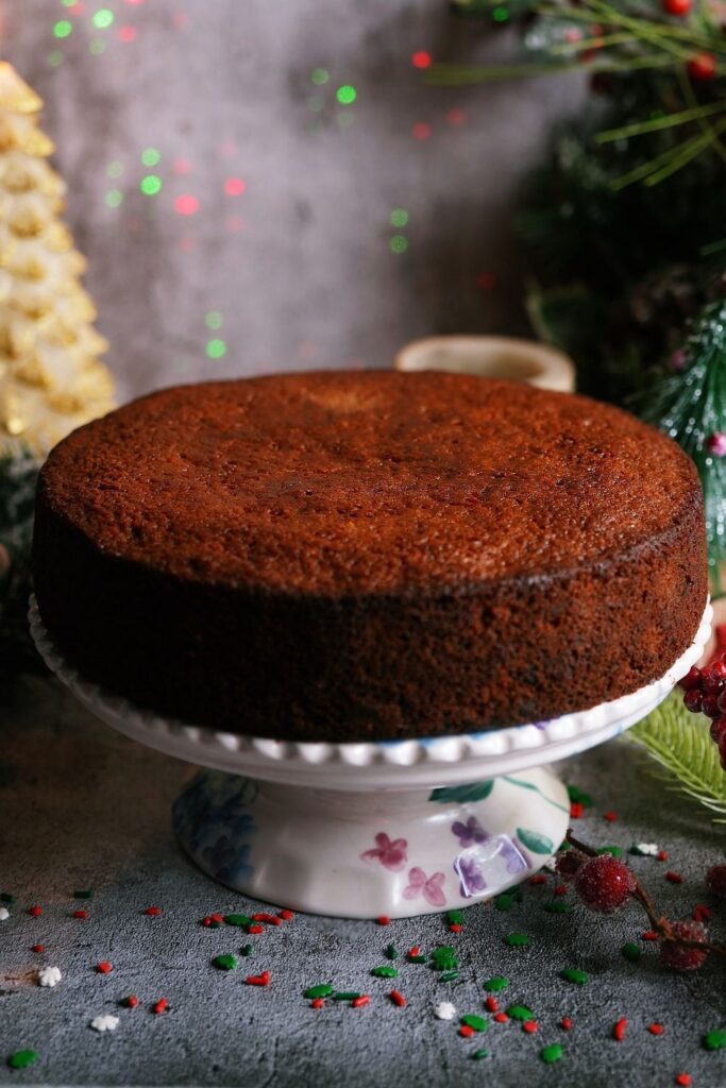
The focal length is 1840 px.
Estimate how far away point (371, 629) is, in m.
0.566
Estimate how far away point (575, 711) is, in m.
0.590
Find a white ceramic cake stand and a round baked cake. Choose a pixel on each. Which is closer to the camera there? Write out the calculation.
White ceramic cake stand: at (372, 802), depth ≈ 65.7 cm
Round baked cake: at (371, 556), depth ≈ 58.2 cm
Compare the depths: 58.2 < 65.7
Answer: round baked cake
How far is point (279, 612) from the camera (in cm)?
56.7
